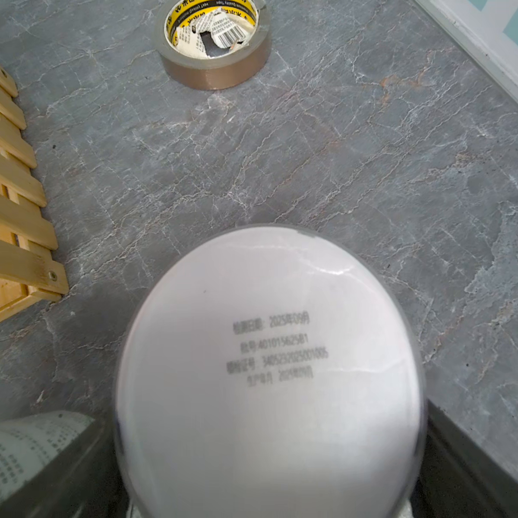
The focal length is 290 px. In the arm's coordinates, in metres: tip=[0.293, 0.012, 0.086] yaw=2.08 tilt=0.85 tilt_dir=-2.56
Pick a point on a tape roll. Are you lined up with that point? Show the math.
Tape roll: at (220, 72)
Where the gripper would land if lowered vertically: (269, 416)
Gap right in the image ≈ -0.047 m
Gap up in the image ≈ 0.226 m
Image right, in the arm's axes = (cos(yaw), sin(yaw)) = (cos(2.08), sin(2.08)) = (-0.487, 0.873)
Image up, in the arm's axes = (-sin(yaw), cos(yaw)) = (-0.873, -0.487)
Move = gap right × image right + gap up × image up = -0.047 × (-0.487, 0.873) + 0.226 × (-0.873, -0.487) = (-0.174, -0.151) m
Goal = tip + move = (0.293, 0.012) + (-0.174, -0.151) = (0.119, -0.139) m
Distance to move = √((-0.174)² + (-0.151)²) = 0.230 m
Lined up (within 0.02 m)? 0.230 ≥ 0.02, so no
